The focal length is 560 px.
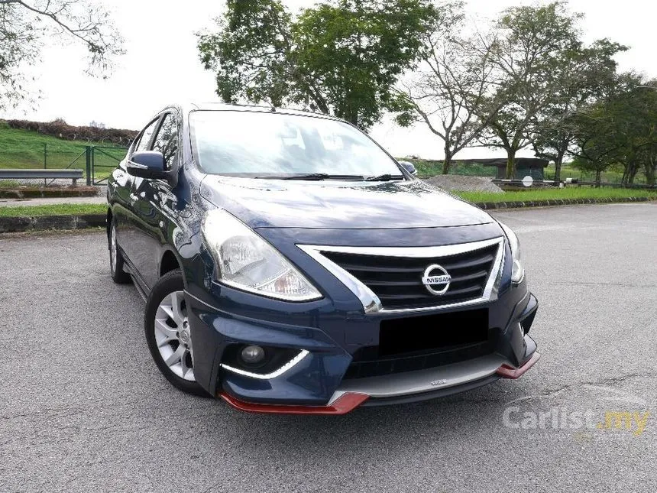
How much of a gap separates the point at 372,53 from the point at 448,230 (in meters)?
22.7

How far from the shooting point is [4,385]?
2.97 metres

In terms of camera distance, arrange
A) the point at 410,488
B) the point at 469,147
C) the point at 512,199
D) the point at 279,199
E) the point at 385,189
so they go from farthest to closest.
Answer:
the point at 469,147 > the point at 512,199 > the point at 385,189 > the point at 279,199 > the point at 410,488

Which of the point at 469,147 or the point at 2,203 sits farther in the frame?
the point at 469,147

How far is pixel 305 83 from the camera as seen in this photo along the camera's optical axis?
79.7 ft

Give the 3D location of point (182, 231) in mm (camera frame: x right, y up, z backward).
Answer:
(-709, 74, -2738)

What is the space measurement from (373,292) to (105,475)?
4.13 feet

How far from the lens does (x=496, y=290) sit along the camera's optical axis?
2.56 metres

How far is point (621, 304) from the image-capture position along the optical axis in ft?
16.5

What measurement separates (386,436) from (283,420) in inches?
19.5

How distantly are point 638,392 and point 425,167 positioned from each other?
4406cm

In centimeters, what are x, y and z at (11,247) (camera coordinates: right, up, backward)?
(-395, -1, -704)

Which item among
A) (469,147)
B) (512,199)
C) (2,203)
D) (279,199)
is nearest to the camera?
(279,199)

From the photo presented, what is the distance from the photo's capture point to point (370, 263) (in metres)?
2.31

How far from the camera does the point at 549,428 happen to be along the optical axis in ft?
8.75

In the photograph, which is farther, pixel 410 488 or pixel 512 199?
pixel 512 199

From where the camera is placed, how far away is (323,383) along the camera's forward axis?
223 cm

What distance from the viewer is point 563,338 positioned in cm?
399

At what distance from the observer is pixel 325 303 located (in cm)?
223

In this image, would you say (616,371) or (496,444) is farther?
(616,371)

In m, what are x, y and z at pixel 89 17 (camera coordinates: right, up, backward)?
(-6.63, 6.35, -15.69)

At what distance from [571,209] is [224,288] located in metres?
17.3

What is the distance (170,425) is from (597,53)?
40.9 meters
